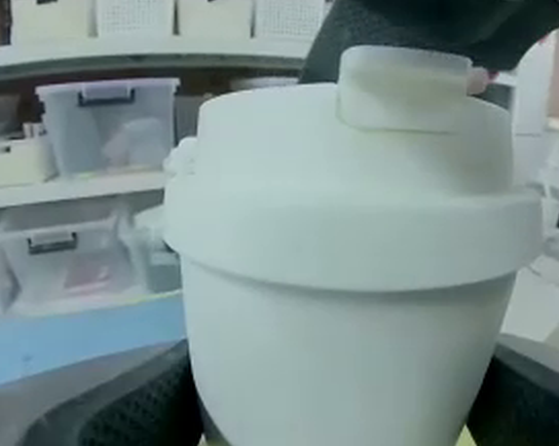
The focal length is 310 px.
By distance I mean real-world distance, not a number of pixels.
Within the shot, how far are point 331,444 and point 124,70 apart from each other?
1477 mm

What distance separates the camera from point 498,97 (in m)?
1.538

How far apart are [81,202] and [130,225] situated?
0.195 metres

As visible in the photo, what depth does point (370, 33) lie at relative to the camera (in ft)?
0.355

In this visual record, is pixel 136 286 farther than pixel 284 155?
Yes

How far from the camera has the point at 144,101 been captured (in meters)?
0.892

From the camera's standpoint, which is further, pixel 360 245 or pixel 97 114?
pixel 97 114

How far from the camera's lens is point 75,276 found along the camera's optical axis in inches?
43.43

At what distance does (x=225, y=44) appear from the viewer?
908 millimetres

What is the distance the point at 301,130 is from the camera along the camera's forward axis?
60 millimetres

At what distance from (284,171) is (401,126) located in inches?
0.99

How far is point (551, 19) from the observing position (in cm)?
8.5

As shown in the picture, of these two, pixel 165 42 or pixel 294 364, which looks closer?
pixel 294 364

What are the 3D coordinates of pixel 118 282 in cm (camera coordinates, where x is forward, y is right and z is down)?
(114.8, -61.4, 23.2)

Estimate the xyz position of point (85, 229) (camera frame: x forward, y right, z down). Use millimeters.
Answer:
(970, -640, 30)

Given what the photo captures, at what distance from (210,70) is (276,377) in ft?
4.610

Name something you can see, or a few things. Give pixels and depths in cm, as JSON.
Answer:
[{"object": "white bottle", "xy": [352, 385], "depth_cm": 6.6}]

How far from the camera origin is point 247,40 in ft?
3.027
